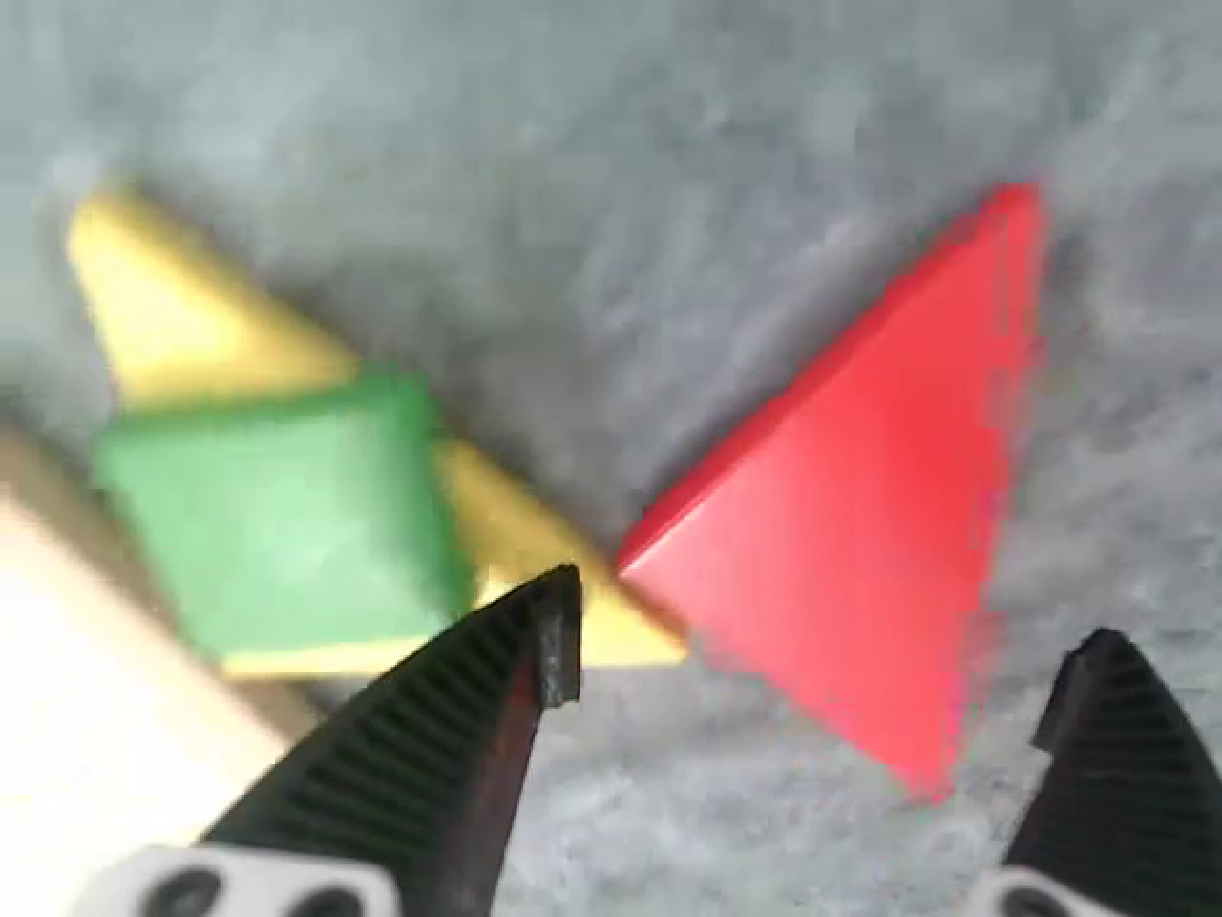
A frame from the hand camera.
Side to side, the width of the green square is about 3.7 cm.
